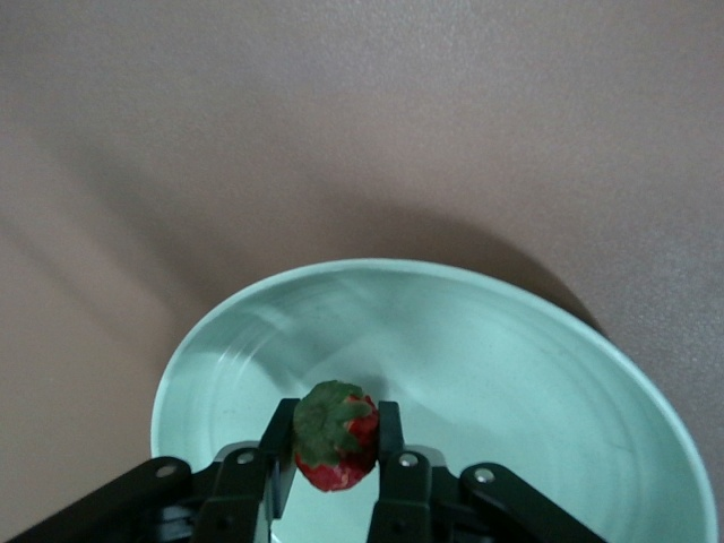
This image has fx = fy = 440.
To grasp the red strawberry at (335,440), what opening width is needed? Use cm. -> 2.7 centimeters
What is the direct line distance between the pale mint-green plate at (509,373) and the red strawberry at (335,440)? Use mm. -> 64 millimeters
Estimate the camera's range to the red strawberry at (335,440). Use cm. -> 13.6 centimeters
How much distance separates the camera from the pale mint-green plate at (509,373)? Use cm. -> 15.3 centimeters
